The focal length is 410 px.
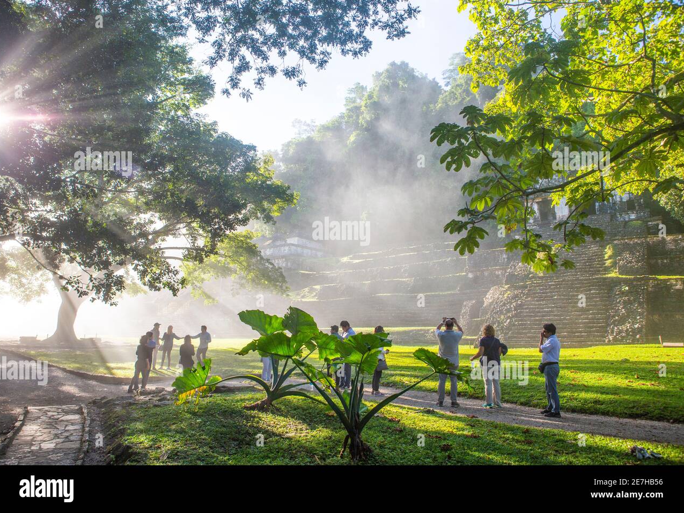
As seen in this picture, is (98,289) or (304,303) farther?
(304,303)

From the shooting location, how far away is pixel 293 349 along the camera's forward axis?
13.1ft

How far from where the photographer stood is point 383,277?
36.8 metres

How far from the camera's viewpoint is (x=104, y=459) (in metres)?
4.98

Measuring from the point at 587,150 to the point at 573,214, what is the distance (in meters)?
1.75

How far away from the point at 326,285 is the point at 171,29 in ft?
94.2

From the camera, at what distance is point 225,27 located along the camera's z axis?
30.7ft

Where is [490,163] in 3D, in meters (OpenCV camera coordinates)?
(1.45, -0.91, 4.05)

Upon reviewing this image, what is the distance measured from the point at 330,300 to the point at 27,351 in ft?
66.2

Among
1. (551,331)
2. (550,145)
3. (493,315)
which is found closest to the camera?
(550,145)

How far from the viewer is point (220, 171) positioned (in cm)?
1724

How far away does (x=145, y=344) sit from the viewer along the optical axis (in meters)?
9.45

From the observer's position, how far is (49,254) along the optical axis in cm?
1052

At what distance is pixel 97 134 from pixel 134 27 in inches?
154

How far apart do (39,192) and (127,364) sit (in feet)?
28.0

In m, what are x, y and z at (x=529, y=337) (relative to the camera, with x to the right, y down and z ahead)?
(8.06, 3.49, 17.72)

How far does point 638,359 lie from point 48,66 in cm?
1590

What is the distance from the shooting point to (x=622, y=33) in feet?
24.4

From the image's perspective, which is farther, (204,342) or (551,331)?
(204,342)

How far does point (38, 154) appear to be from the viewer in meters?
8.74

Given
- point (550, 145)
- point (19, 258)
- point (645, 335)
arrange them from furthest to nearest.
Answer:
point (19, 258), point (645, 335), point (550, 145)

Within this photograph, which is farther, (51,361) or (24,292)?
(24,292)

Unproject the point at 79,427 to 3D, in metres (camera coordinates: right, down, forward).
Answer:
(-4.08, 2.65, 6.40)
